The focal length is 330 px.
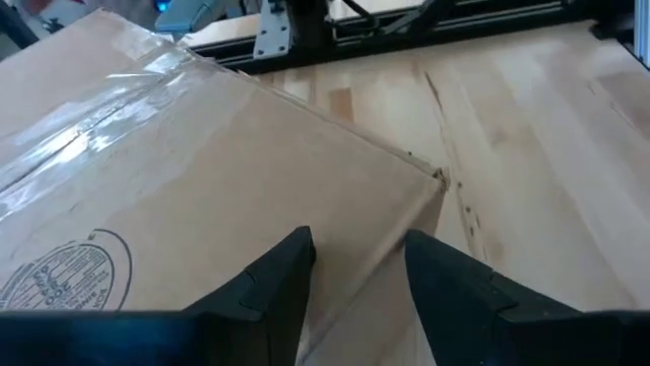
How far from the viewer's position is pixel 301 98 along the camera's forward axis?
416mm

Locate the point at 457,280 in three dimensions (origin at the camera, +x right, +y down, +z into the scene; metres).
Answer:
(0.028, 0.020, 0.071)

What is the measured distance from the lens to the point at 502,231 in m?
0.270

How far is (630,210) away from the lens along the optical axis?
0.862 feet

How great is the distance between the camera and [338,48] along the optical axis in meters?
0.439

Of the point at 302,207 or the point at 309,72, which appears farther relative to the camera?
the point at 309,72

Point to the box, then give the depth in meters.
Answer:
(203,183), 0.138 meters

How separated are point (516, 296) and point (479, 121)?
320mm

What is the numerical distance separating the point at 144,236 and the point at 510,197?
0.923 feet

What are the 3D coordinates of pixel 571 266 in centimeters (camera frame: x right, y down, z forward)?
(18.4, 6.1, 24.5)

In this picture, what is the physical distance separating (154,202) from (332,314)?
0.087m

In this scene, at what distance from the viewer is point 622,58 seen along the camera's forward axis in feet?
1.200

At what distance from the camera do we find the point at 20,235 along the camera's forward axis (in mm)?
135

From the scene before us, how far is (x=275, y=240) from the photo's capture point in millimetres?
118

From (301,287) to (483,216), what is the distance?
24.3 centimetres

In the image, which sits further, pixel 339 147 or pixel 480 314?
pixel 339 147

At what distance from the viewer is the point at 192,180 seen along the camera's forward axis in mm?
140

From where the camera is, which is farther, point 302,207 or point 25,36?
point 25,36
